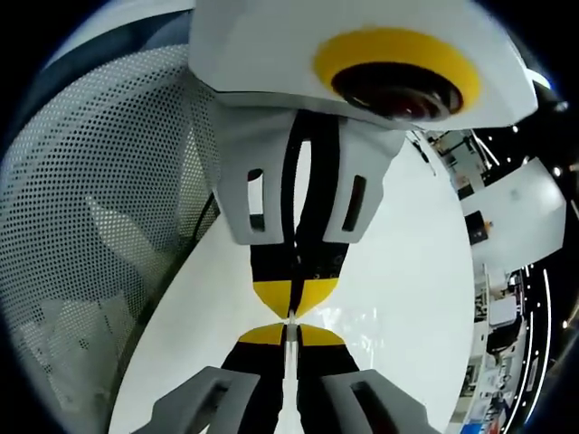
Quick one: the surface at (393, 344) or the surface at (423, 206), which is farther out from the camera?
The surface at (423, 206)
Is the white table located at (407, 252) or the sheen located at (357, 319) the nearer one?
The sheen
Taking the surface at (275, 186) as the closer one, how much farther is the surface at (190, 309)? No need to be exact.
7cm
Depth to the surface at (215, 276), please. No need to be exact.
18cm
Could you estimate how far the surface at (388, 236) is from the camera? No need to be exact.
33cm
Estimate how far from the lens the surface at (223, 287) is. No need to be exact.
18cm
